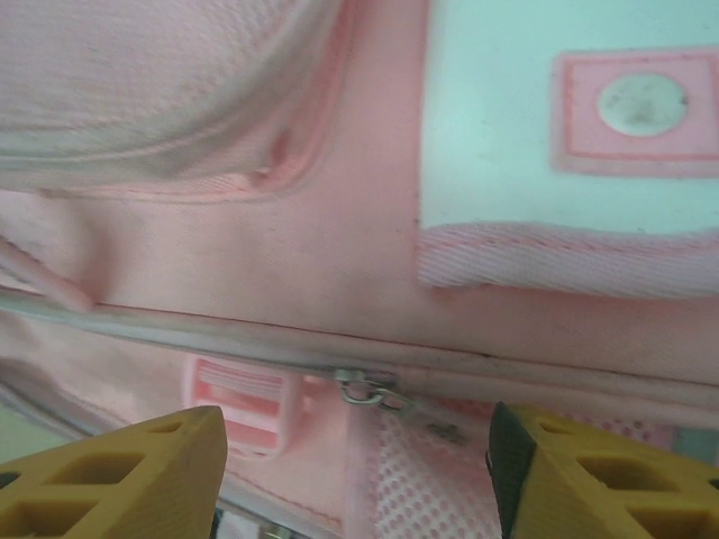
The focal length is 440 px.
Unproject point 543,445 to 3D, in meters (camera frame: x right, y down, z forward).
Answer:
(0.031, 0.030, 0.073)

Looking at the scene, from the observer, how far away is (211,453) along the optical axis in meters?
0.09

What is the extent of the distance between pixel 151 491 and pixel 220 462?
0.03 metres

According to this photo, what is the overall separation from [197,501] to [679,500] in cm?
7.6

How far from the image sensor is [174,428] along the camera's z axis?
8.0 centimetres

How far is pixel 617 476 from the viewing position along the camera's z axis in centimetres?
7.3

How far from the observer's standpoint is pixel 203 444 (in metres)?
0.08

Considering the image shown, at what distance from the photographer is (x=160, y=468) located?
0.07 m

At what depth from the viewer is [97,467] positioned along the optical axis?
7.2cm

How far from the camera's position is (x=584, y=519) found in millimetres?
58

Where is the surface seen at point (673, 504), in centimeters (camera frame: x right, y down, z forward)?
(4.2, 3.2, 5.9)

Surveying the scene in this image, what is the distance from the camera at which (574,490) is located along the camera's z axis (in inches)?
2.39

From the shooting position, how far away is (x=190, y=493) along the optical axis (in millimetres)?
77

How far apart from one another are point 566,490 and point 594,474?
1.4 centimetres

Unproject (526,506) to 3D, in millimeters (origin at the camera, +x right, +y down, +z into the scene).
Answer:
(29, 42, 76)
